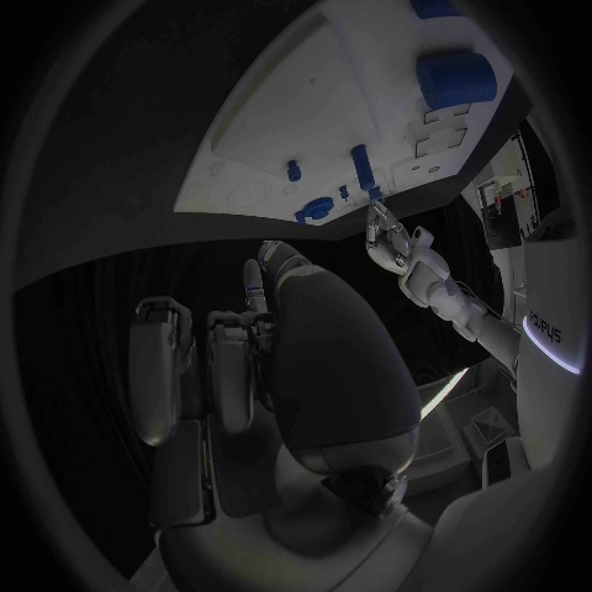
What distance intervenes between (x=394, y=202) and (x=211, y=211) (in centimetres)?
46.9

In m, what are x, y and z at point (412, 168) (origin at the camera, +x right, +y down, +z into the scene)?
(0.197, -0.167, 0.197)

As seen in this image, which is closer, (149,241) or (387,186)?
(149,241)

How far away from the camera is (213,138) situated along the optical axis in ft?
0.325

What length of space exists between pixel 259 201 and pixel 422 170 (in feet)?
0.937

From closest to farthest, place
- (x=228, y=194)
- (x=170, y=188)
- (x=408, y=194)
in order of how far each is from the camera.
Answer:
(x=170, y=188) → (x=228, y=194) → (x=408, y=194)

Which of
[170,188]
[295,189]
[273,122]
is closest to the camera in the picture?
[273,122]

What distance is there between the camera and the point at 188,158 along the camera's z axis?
118 mm

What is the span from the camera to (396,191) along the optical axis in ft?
1.017

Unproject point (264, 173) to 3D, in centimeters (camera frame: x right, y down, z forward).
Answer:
(-3.3, -11.6, 17.4)

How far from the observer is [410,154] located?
174 mm

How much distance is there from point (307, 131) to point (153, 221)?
0.220m

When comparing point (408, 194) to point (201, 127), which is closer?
point (201, 127)

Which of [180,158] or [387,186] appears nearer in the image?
[180,158]

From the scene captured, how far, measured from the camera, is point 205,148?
4.34 inches

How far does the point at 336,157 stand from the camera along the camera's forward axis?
0.152 m

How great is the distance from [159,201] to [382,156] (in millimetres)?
296

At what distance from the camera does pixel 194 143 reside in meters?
0.106

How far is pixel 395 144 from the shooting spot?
154mm

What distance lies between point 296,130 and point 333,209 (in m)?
0.272

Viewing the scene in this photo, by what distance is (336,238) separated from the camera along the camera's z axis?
73.9 cm

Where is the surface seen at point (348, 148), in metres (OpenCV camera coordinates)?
(0.058, -0.122, 0.140)

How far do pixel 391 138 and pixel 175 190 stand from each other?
261mm
